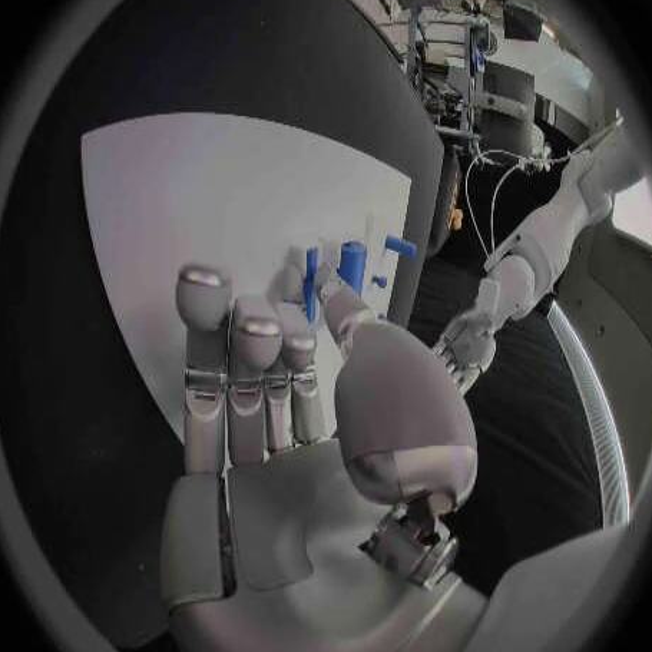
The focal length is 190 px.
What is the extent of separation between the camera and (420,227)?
1.426ft

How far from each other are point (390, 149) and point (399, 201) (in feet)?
0.23

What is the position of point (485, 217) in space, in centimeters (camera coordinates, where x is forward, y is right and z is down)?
(185.6, 207.1, -114.5)

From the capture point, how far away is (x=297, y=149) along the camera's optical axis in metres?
0.11

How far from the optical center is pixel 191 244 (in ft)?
0.26

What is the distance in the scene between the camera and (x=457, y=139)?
85.3 cm

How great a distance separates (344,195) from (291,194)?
0.207 feet

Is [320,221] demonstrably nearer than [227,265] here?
No

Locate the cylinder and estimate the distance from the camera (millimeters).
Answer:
[354,262], 156 millimeters

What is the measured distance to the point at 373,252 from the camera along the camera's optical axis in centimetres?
24.0

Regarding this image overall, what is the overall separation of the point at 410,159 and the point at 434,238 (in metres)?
1.15

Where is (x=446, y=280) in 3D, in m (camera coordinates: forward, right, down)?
(2.006, 1.430, -0.442)

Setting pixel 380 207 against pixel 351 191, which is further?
pixel 380 207

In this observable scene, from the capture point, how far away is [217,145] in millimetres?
70

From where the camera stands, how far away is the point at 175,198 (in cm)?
6.5

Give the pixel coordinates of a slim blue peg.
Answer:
(311,301)

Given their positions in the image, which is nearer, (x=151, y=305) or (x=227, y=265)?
(x=151, y=305)

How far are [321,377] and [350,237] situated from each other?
0.14 metres

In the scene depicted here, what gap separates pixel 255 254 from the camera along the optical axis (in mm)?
112
